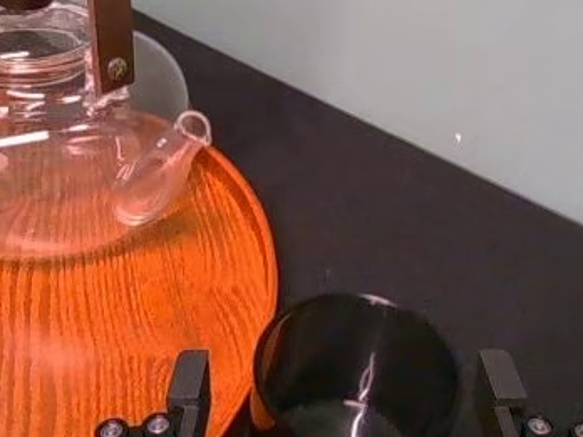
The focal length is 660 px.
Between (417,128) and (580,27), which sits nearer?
(580,27)

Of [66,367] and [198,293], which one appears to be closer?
[66,367]

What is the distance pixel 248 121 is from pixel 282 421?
28.5 centimetres

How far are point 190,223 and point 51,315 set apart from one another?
0.280ft

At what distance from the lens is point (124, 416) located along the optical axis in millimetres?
256

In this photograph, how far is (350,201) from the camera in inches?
15.07

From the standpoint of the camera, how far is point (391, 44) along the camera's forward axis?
16.87 inches

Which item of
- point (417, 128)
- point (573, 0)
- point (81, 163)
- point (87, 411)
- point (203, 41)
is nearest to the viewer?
point (87, 411)

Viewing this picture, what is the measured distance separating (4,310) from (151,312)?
6.3cm

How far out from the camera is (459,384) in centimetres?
19.9

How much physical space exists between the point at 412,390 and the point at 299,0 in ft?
1.044

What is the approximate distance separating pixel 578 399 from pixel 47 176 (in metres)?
0.245

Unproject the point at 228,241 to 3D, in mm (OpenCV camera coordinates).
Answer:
(-32, 12, 340)

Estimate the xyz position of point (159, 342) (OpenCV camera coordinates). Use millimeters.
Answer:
(-55, 52, 285)

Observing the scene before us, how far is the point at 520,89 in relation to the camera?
0.380 meters

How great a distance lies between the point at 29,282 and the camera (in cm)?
30.9

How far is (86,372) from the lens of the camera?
0.271m

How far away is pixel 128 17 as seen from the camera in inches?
10.60

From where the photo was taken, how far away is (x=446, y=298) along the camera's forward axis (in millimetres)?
323

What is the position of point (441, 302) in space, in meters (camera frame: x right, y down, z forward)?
(0.073, 0.040, 0.320)

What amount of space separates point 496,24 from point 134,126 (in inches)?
8.56

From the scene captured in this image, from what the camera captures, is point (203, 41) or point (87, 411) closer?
point (87, 411)

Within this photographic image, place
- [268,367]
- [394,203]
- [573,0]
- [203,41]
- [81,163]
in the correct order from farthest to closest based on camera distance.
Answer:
[203,41] > [394,203] > [573,0] > [81,163] > [268,367]
